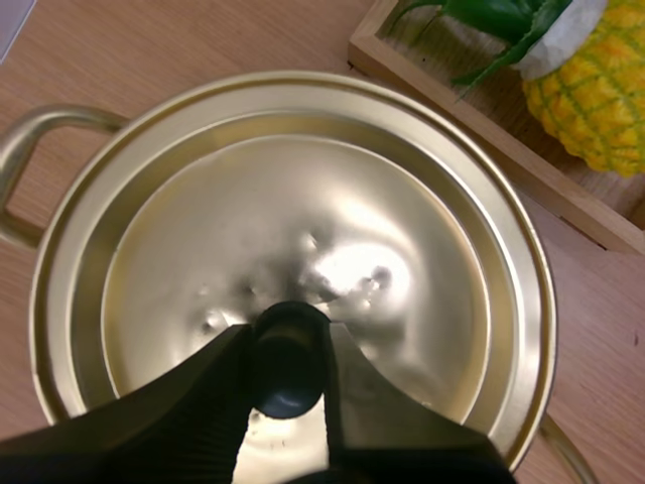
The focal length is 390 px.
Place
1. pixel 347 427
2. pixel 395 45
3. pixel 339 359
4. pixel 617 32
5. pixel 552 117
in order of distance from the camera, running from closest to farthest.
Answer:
pixel 347 427 < pixel 339 359 < pixel 617 32 < pixel 552 117 < pixel 395 45

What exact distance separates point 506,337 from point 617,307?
0.352 feet

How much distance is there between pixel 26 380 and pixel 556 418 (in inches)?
11.30

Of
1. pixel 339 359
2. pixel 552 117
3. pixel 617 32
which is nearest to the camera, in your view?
pixel 339 359

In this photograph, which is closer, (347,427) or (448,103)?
(347,427)

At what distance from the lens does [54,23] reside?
0.20 m

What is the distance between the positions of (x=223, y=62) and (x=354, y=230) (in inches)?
4.67

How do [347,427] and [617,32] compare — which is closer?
[347,427]

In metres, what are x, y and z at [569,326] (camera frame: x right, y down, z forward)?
(0.122, 0.043, 0.198)

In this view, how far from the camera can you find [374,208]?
0.14 m

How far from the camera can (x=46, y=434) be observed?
0.06 m

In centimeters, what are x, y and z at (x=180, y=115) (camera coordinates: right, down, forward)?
(-4.7, -4.0, 12.4)

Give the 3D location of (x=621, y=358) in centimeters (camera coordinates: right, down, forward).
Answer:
(14.9, 6.0, 19.8)

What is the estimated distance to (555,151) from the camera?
181mm

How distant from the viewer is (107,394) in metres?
0.14

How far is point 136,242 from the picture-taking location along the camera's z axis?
0.14 m

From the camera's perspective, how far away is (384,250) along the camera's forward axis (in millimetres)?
139

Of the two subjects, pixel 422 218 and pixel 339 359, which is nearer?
pixel 339 359

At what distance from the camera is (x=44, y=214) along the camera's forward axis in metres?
0.20

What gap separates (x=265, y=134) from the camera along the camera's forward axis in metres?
0.13

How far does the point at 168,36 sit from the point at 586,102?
0.613ft

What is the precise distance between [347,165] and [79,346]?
11.0 centimetres

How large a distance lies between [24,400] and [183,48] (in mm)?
210
